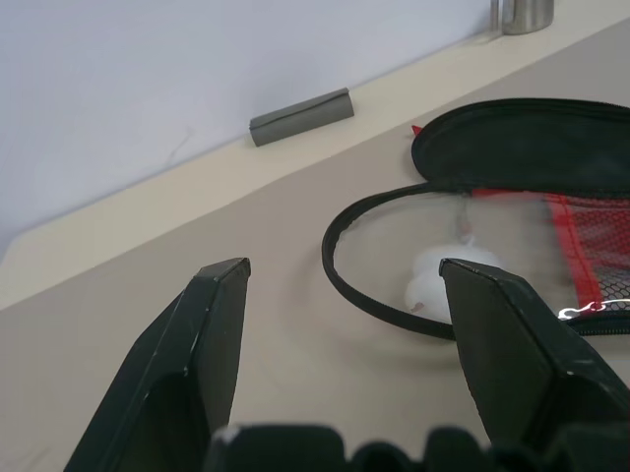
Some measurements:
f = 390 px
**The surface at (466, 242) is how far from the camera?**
27.5 centimeters

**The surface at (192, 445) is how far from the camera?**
6.5 centimeters

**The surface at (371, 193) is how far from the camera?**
37.8 centimeters

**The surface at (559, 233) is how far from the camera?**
24.5 centimeters

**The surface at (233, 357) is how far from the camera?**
8.1 centimeters

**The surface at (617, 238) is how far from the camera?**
22.1 centimeters

